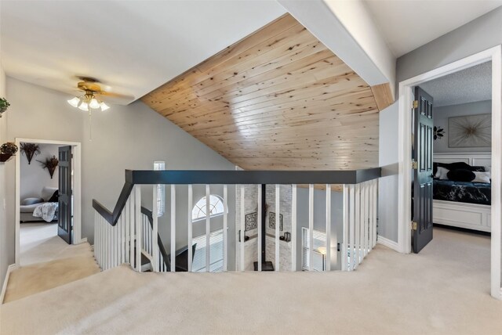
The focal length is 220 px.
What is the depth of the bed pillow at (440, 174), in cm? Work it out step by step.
Endpoints: (435, 174), (447, 178)
Physical size ~ 25.2 cm
Size in pixels = sqrt((447 - 435)**2 + (178 - 174)**2) = 13 px
Depth = focal length * physical size / size in pixels = 220 * 25.2 / 13 = 426.5 cm
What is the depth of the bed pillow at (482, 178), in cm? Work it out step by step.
Endpoints: (472, 181), (490, 182)
Physical size ~ 31.0 cm
Size in pixels = sqrt((490 - 472)**2 + (182 - 181)**2) = 18 px
Depth = focal length * physical size / size in pixels = 220 * 31.0 / 18 = 378.9 cm
